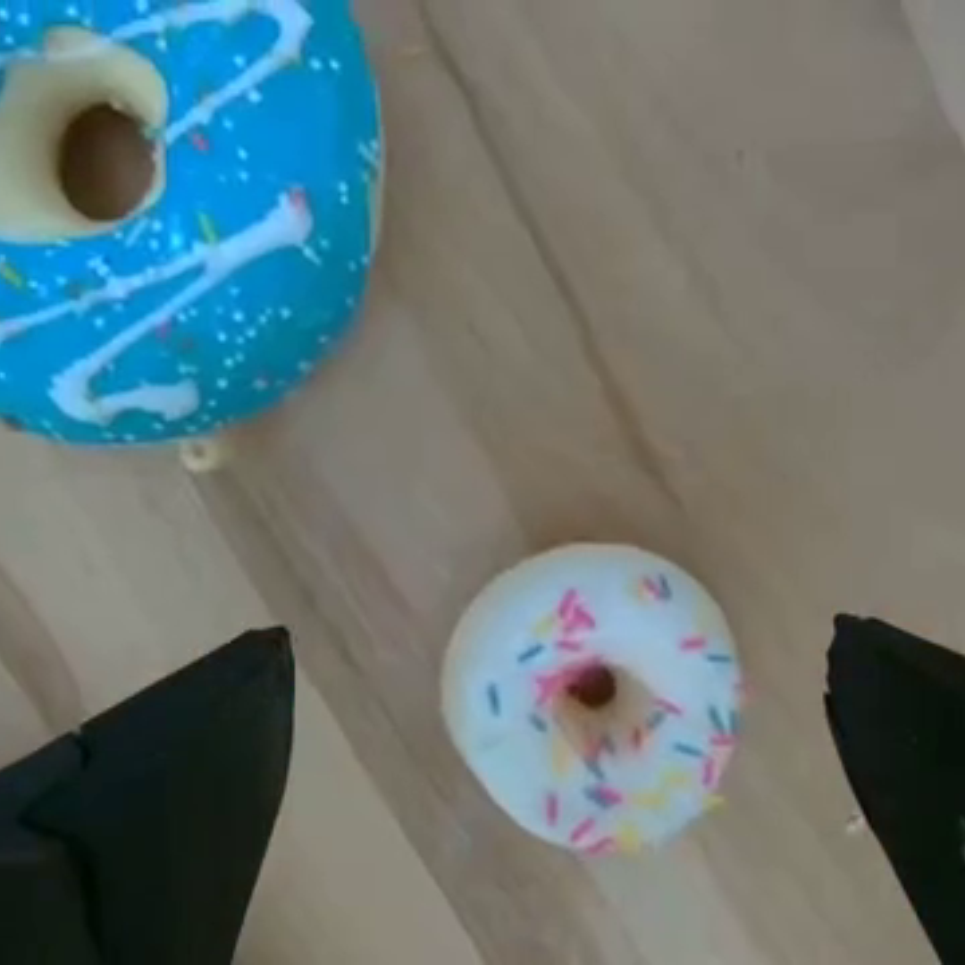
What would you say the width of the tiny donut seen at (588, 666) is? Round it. Best guess: 5 cm.
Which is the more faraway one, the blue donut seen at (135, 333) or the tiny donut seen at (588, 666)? the tiny donut
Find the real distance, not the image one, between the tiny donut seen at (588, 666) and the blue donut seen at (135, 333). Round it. About 9 cm apart.
